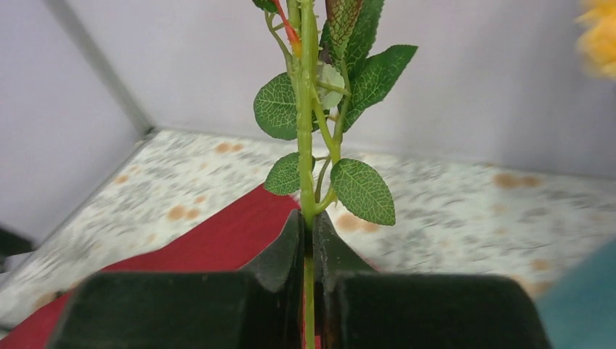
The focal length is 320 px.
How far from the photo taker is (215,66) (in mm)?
674

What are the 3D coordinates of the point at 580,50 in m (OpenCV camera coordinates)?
(0.364, -0.173, 0.421)

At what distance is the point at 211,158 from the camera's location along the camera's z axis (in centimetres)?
75.5

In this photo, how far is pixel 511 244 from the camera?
47.8 cm

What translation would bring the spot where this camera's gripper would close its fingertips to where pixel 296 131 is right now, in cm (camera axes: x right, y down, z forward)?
(-0.5, -3.8, -1.8)

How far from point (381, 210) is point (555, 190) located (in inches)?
22.05

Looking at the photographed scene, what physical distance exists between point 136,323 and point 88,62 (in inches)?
37.67

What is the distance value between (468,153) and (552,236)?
198 mm

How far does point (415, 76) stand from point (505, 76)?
134 mm

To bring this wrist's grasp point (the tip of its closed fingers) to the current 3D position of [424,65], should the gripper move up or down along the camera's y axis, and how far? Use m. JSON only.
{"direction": "up", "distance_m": 0.203}

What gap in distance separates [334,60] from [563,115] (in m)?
0.537

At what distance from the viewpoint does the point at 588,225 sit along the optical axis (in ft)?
1.561

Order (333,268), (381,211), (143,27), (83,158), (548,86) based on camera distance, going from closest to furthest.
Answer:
(333,268), (381,211), (548,86), (143,27), (83,158)

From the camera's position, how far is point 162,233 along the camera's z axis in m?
0.621

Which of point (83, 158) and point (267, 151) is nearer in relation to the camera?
point (267, 151)

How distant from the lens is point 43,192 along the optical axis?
28.52 inches

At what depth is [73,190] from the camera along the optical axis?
784 millimetres

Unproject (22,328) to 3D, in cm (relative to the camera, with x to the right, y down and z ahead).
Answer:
(-45.7, 23.8, 49.4)

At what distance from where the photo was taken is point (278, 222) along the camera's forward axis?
586 mm

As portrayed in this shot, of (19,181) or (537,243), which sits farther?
(19,181)

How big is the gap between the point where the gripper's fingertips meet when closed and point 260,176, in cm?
54.4

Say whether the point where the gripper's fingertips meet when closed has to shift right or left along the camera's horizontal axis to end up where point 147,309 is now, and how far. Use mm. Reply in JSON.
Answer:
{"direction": "left", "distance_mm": 16}

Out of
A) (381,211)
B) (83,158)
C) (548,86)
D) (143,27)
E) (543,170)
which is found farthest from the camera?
(83,158)

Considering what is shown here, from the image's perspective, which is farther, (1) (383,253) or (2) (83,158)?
(2) (83,158)

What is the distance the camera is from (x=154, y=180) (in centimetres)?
73.8

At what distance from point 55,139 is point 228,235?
50.8cm

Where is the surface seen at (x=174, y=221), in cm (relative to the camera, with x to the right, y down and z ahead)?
(-27.8, 8.8, 63.8)
